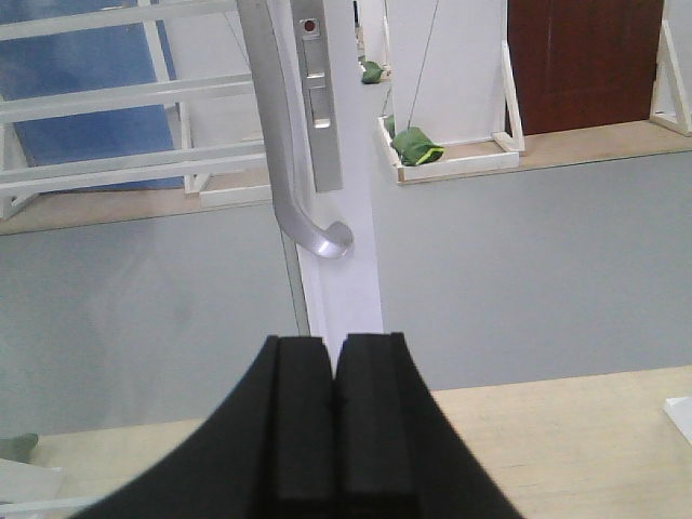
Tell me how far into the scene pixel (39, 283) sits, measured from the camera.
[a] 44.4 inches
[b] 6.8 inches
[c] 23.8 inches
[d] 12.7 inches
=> c
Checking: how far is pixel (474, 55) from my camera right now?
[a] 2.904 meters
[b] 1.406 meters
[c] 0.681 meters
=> a
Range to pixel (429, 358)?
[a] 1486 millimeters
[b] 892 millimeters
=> a
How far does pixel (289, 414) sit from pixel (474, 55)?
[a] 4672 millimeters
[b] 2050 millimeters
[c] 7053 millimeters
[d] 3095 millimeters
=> d
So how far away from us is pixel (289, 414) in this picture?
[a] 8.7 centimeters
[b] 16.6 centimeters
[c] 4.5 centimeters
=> a
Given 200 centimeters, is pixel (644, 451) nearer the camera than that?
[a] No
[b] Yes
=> b
